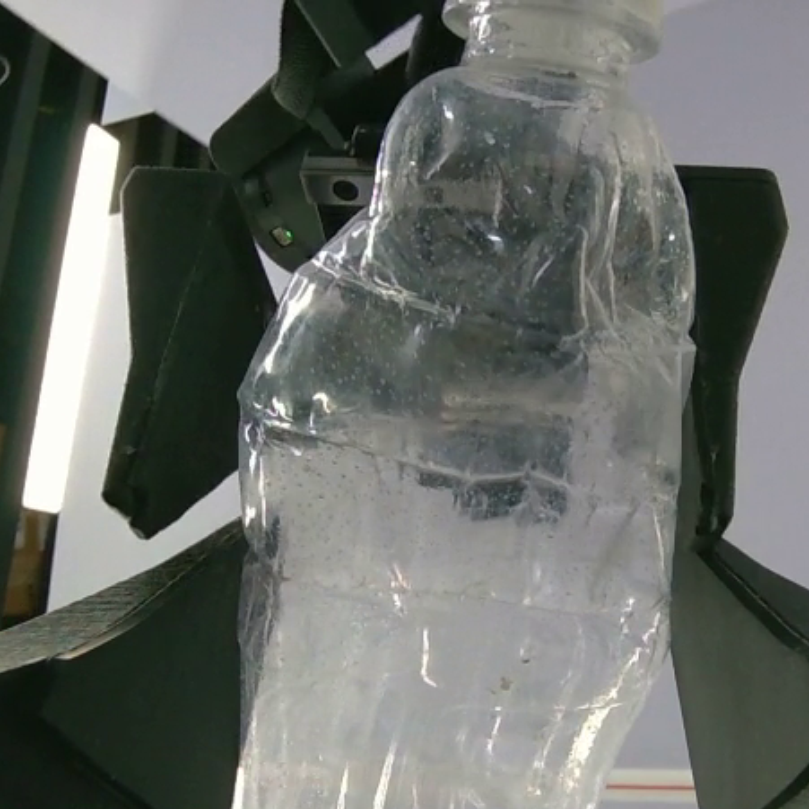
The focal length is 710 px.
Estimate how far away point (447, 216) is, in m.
0.110
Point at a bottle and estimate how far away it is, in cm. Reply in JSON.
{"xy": [465, 386], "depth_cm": 10.8}
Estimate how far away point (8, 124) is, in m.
2.276
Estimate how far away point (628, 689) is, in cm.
12.3
